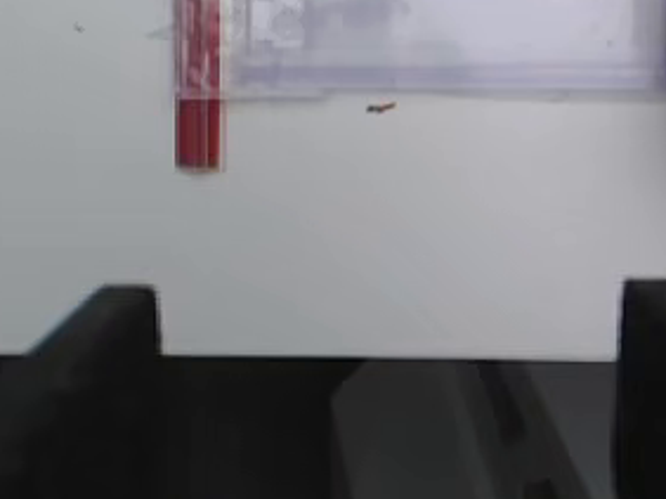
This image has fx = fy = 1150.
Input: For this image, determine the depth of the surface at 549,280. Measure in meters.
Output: Around 0.291 meters
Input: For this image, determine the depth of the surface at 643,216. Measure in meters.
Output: Around 0.287 meters
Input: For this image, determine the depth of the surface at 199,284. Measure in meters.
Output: Around 0.292 meters
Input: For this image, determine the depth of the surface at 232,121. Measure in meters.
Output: Around 0.282 meters
